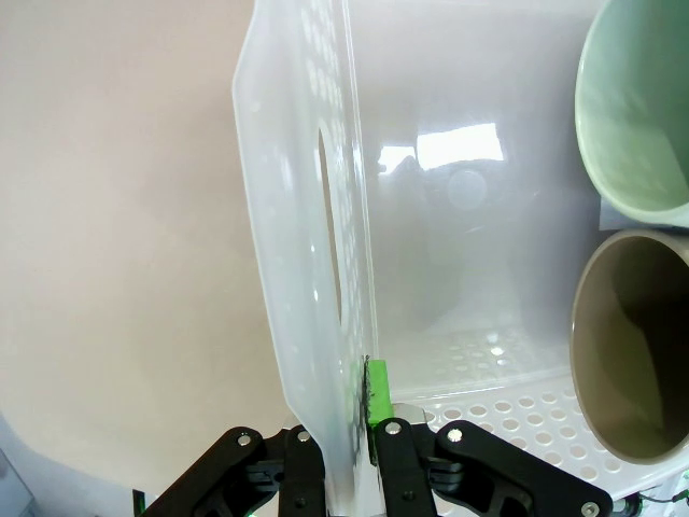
Operator: Tell me the depth offset from the point at (298, 208) to the point at (153, 137).
Robot: About 9.5 centimetres.
Operator: Between the point at (256, 285) and the point at (120, 484), what's closest to the camera?
Robot: The point at (256, 285).
Operator: Range to the point at (242, 283)?
Robot: About 19.1 centimetres.
Operator: camera to the point at (222, 497) distance pls
Robot: About 8.1 centimetres.
